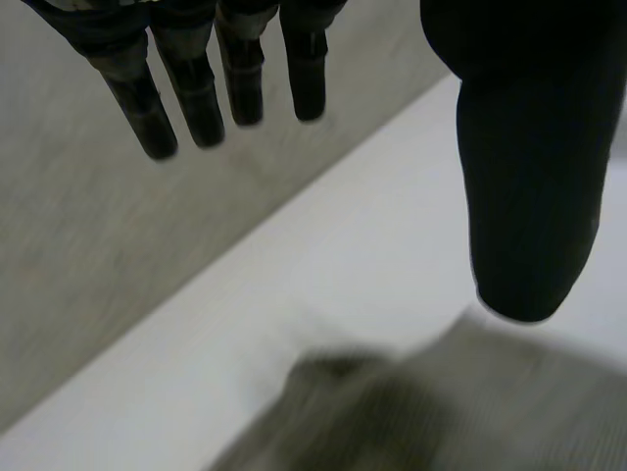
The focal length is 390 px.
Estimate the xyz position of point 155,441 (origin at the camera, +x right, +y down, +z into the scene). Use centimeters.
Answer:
(-15.6, 19.9, 37.5)

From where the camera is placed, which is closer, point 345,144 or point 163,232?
point 163,232

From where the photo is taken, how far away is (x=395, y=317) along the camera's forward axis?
359mm

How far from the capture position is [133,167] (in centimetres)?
55.6

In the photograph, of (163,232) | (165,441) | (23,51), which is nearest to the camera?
(165,441)

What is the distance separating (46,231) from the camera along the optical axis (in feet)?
1.70

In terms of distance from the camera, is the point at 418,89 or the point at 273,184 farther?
the point at 418,89

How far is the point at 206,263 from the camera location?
0.64 m

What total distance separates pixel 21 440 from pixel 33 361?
0.323 ft

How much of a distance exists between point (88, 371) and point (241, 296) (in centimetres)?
26.1

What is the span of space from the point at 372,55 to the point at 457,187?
0.38m

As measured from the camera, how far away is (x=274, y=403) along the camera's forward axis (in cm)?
34.3

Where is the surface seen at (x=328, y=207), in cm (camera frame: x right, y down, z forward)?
(2.2, -4.9, 60.0)

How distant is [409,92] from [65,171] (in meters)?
0.63

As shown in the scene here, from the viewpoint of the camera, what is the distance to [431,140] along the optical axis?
61.9 centimetres

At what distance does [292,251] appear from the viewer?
1.787 feet

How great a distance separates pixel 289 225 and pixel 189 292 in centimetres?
18.7

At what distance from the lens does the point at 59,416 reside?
497 millimetres

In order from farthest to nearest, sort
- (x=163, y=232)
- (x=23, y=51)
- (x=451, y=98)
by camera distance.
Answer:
(x=451, y=98), (x=163, y=232), (x=23, y=51)

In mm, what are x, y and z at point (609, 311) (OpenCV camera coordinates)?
(220, 54, 284)

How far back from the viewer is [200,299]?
1.842 ft

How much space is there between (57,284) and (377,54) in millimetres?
664

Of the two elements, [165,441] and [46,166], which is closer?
[165,441]
